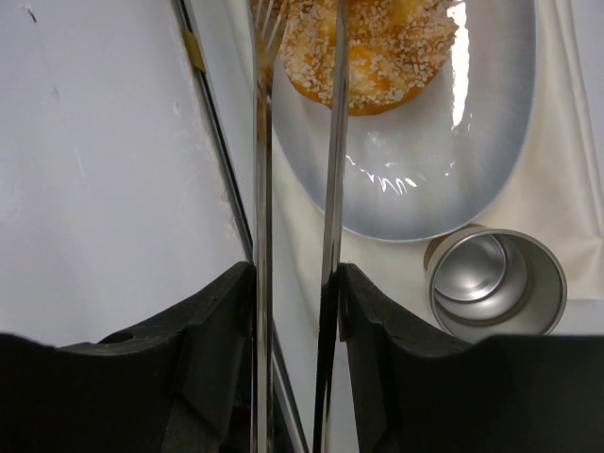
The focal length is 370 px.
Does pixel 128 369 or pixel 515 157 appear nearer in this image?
pixel 128 369

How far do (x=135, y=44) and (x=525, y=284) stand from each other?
38.4cm

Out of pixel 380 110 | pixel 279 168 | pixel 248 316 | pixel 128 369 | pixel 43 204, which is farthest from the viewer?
pixel 43 204

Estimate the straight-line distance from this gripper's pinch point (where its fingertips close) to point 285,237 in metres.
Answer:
0.19

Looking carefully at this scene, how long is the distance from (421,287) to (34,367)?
0.29 m

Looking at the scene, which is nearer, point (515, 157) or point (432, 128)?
point (515, 157)

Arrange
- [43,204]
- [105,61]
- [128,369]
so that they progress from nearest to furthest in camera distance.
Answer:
1. [128,369]
2. [105,61]
3. [43,204]

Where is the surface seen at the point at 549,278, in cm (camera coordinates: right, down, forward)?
(14.5, 3.3, 22.2)

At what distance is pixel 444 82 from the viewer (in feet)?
0.91

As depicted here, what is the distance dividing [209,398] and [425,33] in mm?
215

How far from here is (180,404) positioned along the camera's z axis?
7.2 cm

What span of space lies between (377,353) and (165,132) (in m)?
0.33

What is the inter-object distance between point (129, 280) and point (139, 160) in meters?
0.13

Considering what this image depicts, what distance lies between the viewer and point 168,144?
350 millimetres

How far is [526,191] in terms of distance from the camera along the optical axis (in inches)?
11.00

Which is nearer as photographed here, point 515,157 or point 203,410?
point 203,410

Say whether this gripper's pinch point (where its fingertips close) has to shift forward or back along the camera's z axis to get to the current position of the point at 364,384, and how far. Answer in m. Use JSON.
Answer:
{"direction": "back", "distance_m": 0.060}

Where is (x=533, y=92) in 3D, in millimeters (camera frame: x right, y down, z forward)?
(151, -89, 247)

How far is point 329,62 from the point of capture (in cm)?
22.0

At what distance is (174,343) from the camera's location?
0.231ft

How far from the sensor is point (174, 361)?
69 millimetres

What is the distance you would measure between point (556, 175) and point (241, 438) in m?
0.34

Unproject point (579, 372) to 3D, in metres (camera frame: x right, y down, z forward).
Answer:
(0.024, 0.013, 0.032)

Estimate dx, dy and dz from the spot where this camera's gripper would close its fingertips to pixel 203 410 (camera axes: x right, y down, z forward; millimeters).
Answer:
(-19, 25, -63)

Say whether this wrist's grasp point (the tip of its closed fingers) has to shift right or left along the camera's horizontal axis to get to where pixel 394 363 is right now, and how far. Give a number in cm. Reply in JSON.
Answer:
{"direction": "right", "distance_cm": 1.9}

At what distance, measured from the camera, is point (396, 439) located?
6.7 centimetres

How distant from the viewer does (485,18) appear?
10.13 inches
